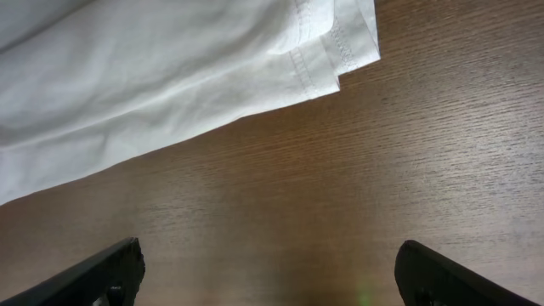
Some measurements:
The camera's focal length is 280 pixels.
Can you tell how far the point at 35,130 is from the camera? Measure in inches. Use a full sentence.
The point at 35,130 lies at roughly 9.5 inches from the camera.
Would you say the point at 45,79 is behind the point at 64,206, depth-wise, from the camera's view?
no
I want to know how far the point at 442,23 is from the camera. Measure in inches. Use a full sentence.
From the viewpoint of this photo, the point at 442,23 is 6.2 inches away.
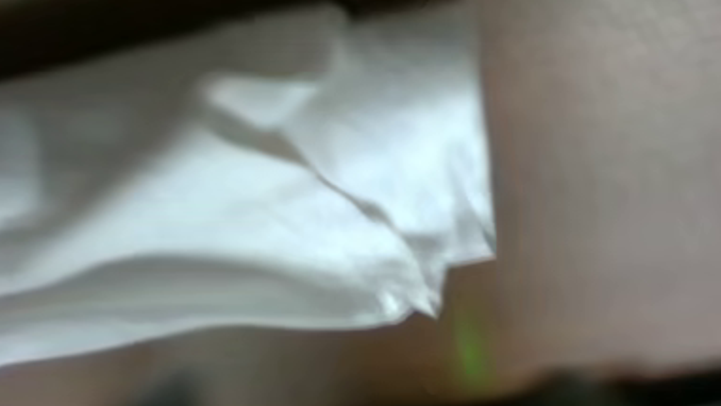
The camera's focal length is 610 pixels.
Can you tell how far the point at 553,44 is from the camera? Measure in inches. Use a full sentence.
The point at 553,44 lies at roughly 5.9 inches from the camera.
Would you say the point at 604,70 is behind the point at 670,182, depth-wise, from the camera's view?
no
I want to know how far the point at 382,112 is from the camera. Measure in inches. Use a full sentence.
From the viewpoint of this photo, the point at 382,112 is 5.1 inches away.
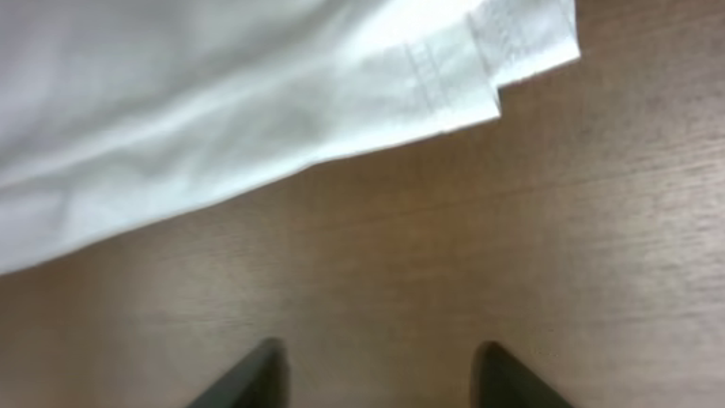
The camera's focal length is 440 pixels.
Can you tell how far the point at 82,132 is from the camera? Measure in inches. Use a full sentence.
The point at 82,132 lies at roughly 7.6 inches from the camera.
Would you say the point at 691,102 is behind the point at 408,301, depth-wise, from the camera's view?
no
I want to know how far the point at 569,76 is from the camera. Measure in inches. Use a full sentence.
From the viewpoint of this photo, the point at 569,76 is 5.6 inches away.
